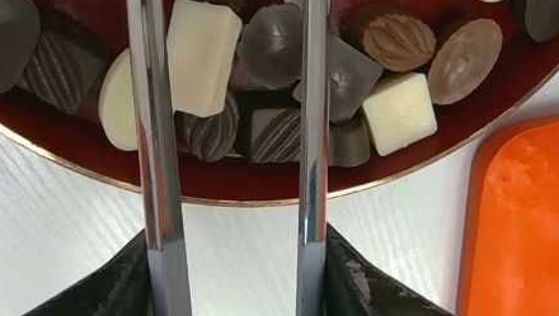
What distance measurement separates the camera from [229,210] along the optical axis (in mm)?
238

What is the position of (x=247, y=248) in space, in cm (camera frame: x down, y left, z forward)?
(4.1, 1.5, 24.9)

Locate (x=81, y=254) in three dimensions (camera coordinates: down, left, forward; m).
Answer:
(0.041, 0.084, 0.227)

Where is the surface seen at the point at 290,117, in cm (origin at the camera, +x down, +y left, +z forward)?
(-1.5, -0.4, 20.7)

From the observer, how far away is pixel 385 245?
0.27m

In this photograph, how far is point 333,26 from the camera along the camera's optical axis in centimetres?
21.0

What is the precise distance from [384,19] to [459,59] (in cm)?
3.6

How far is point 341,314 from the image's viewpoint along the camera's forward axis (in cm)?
9.3

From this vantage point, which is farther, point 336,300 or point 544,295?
point 544,295

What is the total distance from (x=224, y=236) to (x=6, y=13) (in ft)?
0.42

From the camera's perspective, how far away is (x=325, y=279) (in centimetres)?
10.8

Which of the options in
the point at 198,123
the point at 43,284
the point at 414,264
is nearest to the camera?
the point at 198,123

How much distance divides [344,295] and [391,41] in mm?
136

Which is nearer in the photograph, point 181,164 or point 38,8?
point 38,8

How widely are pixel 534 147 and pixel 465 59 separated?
7.7 cm

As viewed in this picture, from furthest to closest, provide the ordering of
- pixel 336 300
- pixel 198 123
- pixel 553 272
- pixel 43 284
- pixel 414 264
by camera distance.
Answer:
pixel 553 272 > pixel 414 264 > pixel 43 284 > pixel 198 123 > pixel 336 300

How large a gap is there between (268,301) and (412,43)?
13.6 centimetres

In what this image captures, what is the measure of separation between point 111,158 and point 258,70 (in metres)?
0.06

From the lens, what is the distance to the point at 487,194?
0.27 m

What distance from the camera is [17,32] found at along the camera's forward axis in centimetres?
16.6

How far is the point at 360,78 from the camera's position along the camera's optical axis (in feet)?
0.68

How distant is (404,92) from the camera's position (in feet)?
0.71

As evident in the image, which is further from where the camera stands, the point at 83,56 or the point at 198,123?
the point at 198,123
